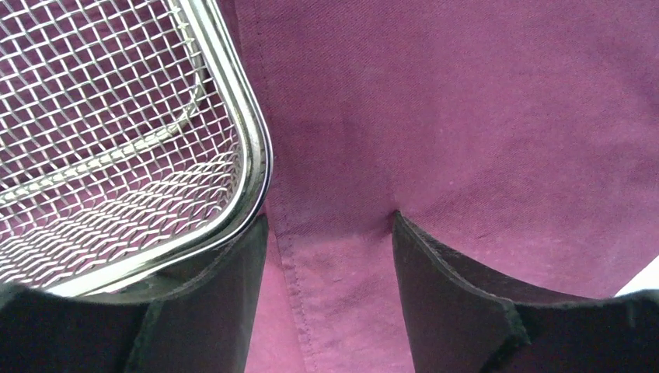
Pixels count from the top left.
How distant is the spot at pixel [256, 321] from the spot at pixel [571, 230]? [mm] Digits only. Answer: 185
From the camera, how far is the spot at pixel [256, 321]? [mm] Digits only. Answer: 176
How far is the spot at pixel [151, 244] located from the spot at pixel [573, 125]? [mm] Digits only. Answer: 190
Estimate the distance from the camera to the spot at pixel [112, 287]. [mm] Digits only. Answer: 82
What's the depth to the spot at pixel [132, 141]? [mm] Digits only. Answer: 132
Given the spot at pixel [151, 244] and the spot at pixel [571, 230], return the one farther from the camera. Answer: spot at pixel [571, 230]
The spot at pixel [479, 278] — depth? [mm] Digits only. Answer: 81
